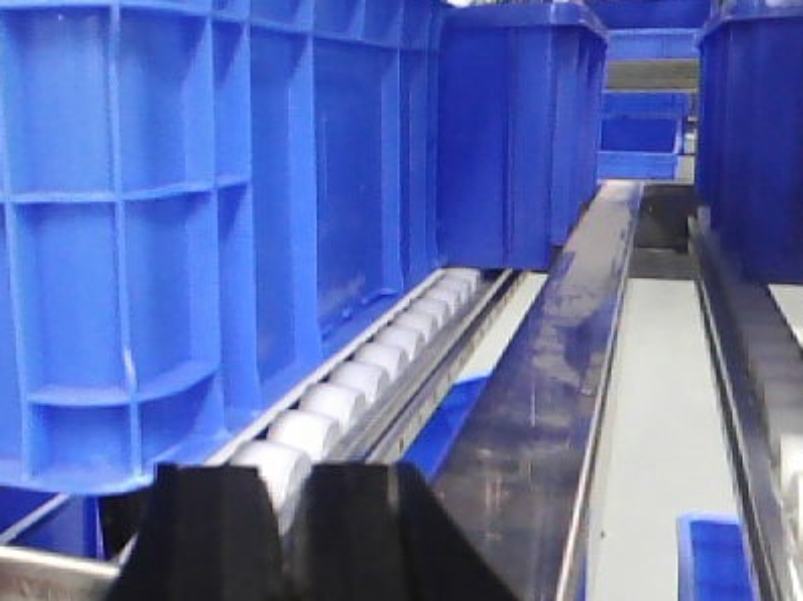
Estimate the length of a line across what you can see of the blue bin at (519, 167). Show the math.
Real size ~ 16.8 cm
Opposite edges: (516, 266), (524, 4)
Apparent size = sqrt((524 - 516)**2 + (266 - 4)**2) = 262 px
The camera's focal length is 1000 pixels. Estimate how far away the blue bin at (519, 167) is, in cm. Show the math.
Depth = focal length * real size / apparent size = 1000 * 16.8 / 262 = 64.1 cm
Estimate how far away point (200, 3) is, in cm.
29.1
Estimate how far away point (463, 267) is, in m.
0.67
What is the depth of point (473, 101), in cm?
63.8
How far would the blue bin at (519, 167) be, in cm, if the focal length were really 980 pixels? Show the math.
Depth = focal length * real size / apparent size = 980 * 16.8 / 262 = 62.8 cm
